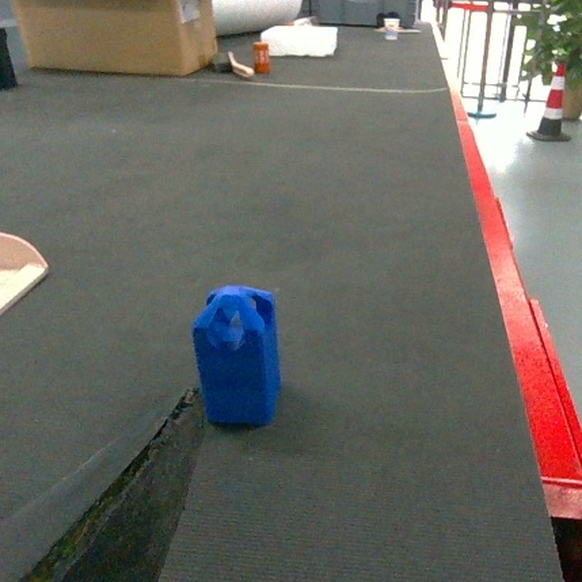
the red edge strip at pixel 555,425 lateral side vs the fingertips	right
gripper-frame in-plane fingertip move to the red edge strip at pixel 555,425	5 inches right, 9 inches down
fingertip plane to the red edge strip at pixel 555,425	8 inches
